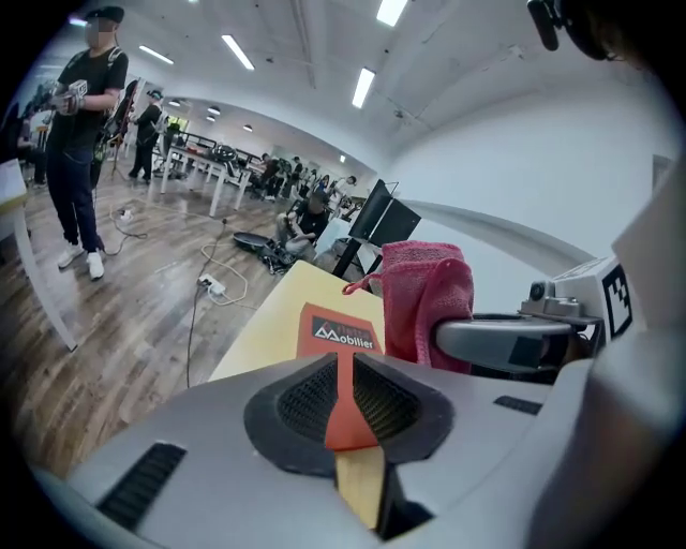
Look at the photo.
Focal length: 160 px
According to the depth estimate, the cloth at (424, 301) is 0.10 metres from the camera.
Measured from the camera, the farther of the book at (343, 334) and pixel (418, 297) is the book at (343, 334).
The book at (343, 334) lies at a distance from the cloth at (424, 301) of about 0.23 metres.
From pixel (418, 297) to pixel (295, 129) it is 5.56 metres.
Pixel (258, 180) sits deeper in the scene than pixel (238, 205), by 0.86 metres.
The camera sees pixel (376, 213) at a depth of 1.34 metres.
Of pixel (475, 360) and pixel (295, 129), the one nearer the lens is pixel (475, 360).
